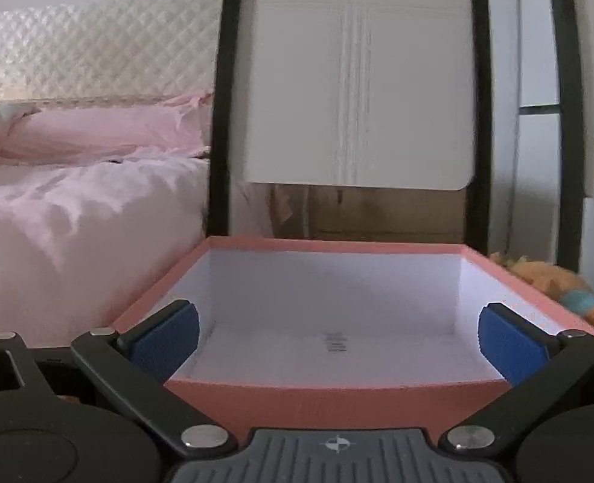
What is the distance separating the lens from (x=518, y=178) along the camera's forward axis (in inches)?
53.67

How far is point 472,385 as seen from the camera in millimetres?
190

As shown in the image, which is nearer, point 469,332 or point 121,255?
point 121,255

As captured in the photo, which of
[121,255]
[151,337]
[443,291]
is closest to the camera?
[151,337]

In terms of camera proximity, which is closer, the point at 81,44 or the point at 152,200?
the point at 152,200

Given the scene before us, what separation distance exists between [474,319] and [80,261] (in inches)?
15.01

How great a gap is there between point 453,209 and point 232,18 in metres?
0.67

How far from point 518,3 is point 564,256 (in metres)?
1.16

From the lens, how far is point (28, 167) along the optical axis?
0.74 m

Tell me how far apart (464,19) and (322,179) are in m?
0.27

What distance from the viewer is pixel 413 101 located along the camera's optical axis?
19.62 inches

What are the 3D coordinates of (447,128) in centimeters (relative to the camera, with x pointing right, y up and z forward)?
(17.5, 13.2, 50.0)

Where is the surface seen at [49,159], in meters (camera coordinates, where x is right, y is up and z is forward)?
(-0.548, 0.167, 0.878)

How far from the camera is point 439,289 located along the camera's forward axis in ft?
1.65

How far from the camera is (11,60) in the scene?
3.948 ft

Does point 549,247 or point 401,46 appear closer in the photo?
point 401,46

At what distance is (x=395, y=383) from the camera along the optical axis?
1.381 ft

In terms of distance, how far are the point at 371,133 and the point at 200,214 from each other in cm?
22.0

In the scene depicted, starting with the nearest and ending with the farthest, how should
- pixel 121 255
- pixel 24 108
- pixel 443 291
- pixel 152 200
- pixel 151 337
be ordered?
pixel 151 337 < pixel 121 255 < pixel 152 200 < pixel 443 291 < pixel 24 108

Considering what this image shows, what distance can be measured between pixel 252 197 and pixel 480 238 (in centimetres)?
45.0

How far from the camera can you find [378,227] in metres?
0.97

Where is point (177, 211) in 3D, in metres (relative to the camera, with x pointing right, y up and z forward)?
(-0.131, 0.032, 0.488)

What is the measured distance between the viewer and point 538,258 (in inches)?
48.10
